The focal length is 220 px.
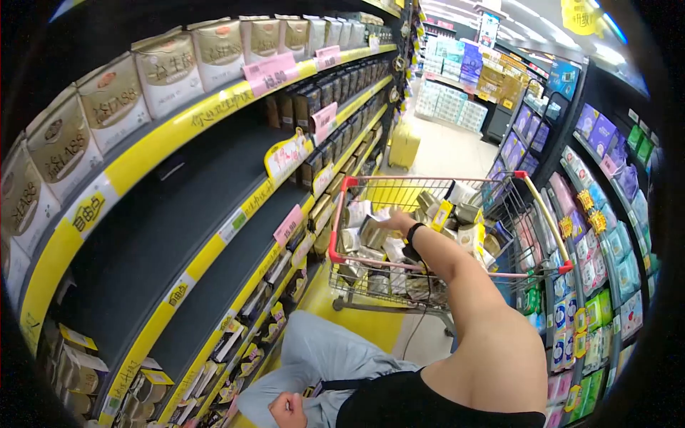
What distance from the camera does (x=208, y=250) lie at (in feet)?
1.23

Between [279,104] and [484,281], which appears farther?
[279,104]

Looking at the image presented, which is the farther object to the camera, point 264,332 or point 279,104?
point 264,332

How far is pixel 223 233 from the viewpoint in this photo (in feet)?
1.34

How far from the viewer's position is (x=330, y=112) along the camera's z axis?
2.264 feet

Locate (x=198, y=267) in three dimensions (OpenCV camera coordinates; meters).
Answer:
(-0.255, 0.120, 0.354)

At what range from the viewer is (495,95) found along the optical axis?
2.01 metres

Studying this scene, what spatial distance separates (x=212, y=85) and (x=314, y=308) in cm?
109.7

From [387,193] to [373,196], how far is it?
11.4cm

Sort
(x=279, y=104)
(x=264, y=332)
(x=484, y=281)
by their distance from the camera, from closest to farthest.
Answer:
(x=484, y=281) < (x=279, y=104) < (x=264, y=332)

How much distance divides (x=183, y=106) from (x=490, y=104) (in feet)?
10.91

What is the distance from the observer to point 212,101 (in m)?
0.26

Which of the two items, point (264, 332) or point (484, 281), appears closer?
point (484, 281)

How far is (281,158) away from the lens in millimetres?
539

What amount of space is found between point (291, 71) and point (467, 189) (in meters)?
0.71

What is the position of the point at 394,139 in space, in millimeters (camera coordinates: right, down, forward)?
(544, -553, 1756)

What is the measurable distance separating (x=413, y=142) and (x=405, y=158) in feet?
0.59

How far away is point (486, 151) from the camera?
2.32 meters

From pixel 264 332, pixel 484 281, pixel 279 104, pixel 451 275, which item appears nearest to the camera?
pixel 484 281

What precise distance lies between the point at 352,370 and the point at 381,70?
1413 millimetres

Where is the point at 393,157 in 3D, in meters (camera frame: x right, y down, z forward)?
(0.562, -0.420, 1.889)

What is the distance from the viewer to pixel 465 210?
65.9 centimetres

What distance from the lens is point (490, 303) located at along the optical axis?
0.766 ft
